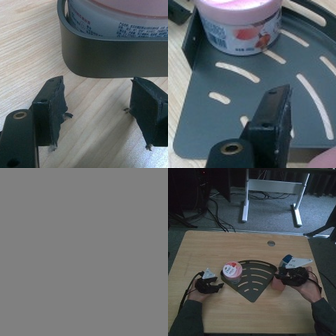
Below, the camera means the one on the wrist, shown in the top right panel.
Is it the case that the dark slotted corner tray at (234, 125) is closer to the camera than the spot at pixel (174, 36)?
yes

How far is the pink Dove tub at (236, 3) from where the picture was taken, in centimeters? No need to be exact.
approximately 26 centimeters

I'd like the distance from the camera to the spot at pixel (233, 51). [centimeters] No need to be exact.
approximately 31 centimeters

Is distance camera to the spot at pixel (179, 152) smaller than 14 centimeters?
no

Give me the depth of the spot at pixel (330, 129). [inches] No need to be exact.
approximately 10 inches

